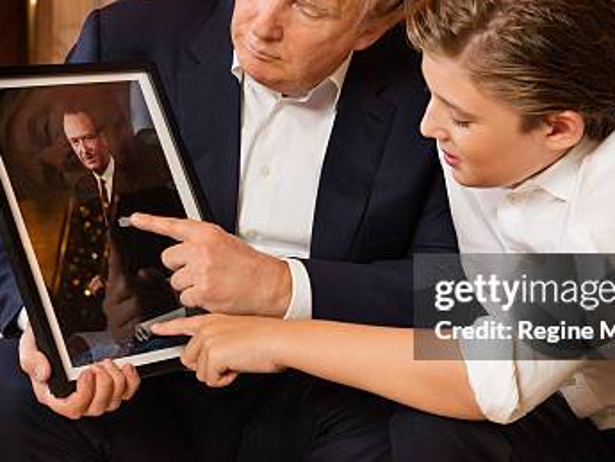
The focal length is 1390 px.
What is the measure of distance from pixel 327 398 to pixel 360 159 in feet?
1.10

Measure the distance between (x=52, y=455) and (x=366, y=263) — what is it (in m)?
0.51

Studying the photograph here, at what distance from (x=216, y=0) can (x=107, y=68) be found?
0.31 metres

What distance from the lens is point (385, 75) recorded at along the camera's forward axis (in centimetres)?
195

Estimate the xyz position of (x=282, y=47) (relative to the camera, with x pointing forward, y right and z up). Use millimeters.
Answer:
(1777, -32, 235)

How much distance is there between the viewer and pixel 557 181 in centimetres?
166

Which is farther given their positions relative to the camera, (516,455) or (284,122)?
(284,122)

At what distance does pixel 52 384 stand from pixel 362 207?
51 cm

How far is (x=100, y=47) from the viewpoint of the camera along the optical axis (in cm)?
193

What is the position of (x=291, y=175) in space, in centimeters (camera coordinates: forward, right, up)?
(191, -2, 8)

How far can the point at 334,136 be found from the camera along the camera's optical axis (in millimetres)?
1904

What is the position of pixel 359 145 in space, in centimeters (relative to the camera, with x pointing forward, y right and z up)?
(190, 7, 12)

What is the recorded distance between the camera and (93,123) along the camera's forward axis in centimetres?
168

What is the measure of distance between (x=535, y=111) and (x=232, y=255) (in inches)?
15.6

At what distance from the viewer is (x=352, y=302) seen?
70.2 inches

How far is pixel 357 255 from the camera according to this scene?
6.24 ft

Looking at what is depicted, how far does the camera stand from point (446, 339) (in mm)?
1568

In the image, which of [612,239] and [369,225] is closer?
[612,239]

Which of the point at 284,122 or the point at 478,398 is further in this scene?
the point at 284,122

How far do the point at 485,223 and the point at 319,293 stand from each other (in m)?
0.23

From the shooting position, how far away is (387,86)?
1941 mm
